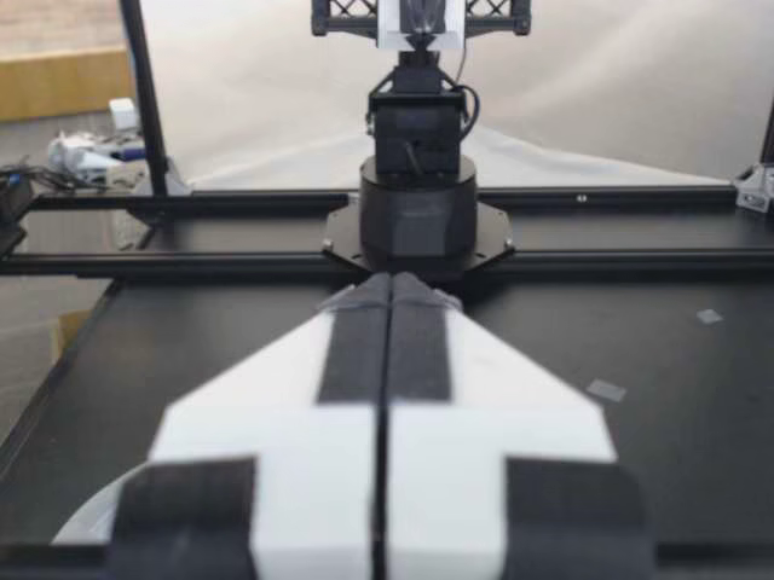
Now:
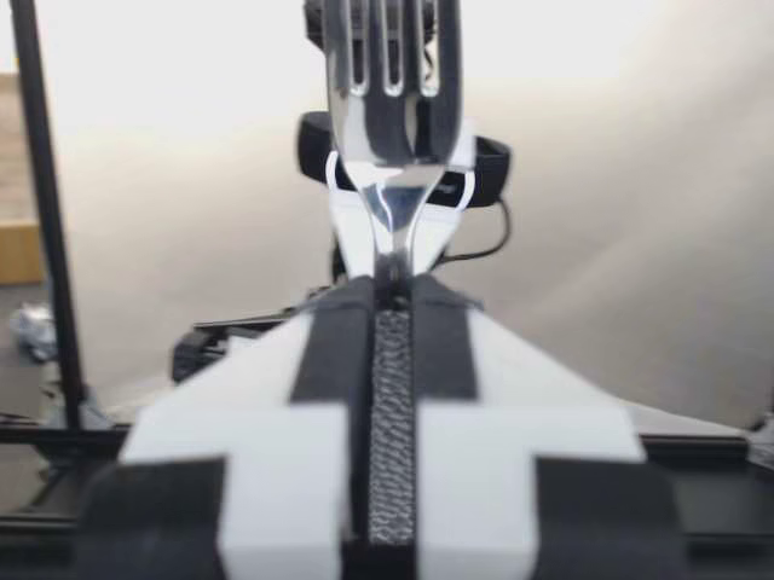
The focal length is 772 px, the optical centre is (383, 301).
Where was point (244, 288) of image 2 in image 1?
[294, 69]
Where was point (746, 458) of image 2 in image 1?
[736, 202]
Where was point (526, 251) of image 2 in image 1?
[544, 27]
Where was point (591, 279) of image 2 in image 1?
[603, 51]
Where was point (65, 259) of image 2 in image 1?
[143, 41]
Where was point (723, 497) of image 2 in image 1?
[711, 229]
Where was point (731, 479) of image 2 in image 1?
[719, 217]
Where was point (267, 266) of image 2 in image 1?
[313, 48]
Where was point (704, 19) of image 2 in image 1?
out of view
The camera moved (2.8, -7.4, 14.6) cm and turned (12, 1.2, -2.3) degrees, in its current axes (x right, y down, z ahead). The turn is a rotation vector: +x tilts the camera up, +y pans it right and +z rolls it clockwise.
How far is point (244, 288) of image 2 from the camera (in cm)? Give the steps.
Match in image 1: (294, 69)
Lens distortion: small
Without the rotation = (294, 69) rotated by (-12, -1.2, 2.3) degrees = (287, 233)
Shift in y = 233 - 288 = -55 px
Pixels from centre = 233 - 301 = -68 px
Depth = (focal length × move down - pixels from centre × move ahead) / shift = (772 × (-7.4) - (-68) × 14.6) / (-55) = (-5712.8 - (-992.8)) / (-55) = -4720 / (-55) = 85.8 cm
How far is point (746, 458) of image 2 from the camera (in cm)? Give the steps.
Match in image 1: (736, 202)
Lens distortion: small
Without the rotation = (736, 202) rotated by (-12, -1.2, 2.3) degrees = (716, 378)
Shift in y = 378 - 458 = -80 px
Pixels from centre = 378 - 301 = 77 px
Depth = (focal length × move down - pixels from centre × move ahead) / shift = (772 × (-7.4) - 77 × 14.6) / (-80) = (-5712.8 - 1124.2) / (-80) = -6837 / (-80) = 85.5 cm
